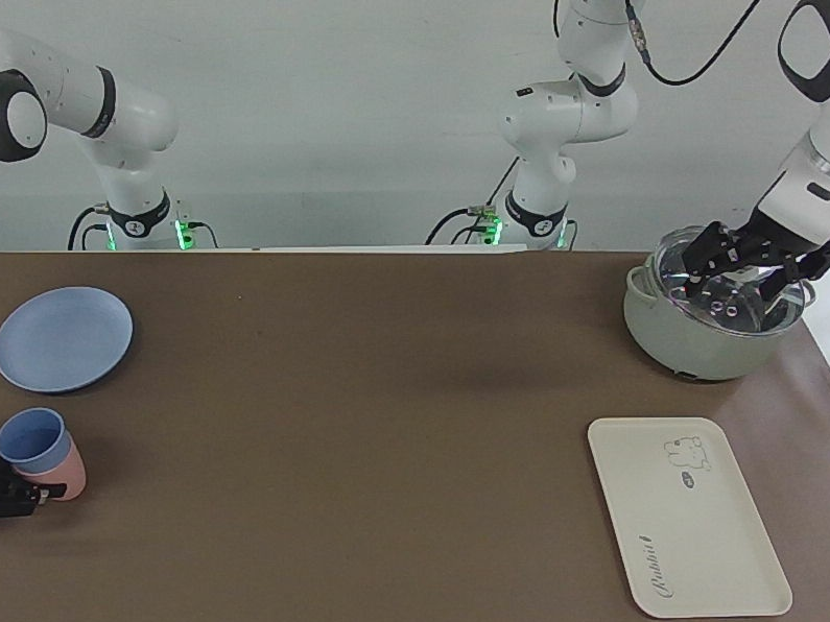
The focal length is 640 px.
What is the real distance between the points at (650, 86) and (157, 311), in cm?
140.2
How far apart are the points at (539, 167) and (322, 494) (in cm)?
73.3
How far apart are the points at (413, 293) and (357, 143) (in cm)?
75.8
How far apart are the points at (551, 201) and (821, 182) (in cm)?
72.0
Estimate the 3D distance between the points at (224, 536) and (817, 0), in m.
0.873
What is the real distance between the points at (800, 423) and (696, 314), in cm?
25.5
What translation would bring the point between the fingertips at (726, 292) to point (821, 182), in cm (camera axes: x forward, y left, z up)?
-19.5, 3.3, 7.2
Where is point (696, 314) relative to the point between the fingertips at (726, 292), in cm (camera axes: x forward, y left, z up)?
25.8, -10.8, -0.1
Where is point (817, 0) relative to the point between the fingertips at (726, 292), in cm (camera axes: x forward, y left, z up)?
-21.3, 4.9, 22.1
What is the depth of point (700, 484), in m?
0.967
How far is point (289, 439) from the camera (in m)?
1.006
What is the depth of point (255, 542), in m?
0.908
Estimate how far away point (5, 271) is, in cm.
120.6
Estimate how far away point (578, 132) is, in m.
1.138
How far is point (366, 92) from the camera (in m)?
1.642
